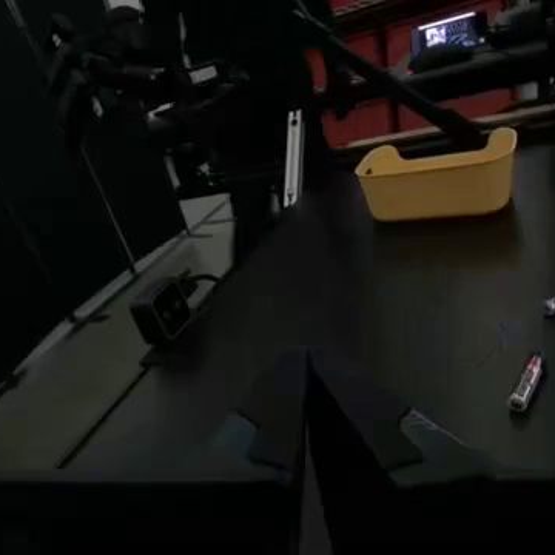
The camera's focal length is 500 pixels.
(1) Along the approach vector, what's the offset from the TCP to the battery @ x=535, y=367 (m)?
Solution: 0.160m
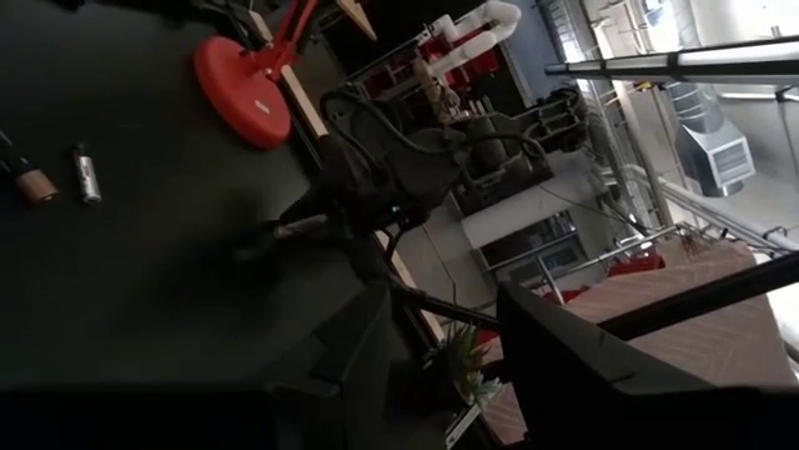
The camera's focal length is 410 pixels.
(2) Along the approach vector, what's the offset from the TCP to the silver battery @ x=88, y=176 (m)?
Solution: 0.173m
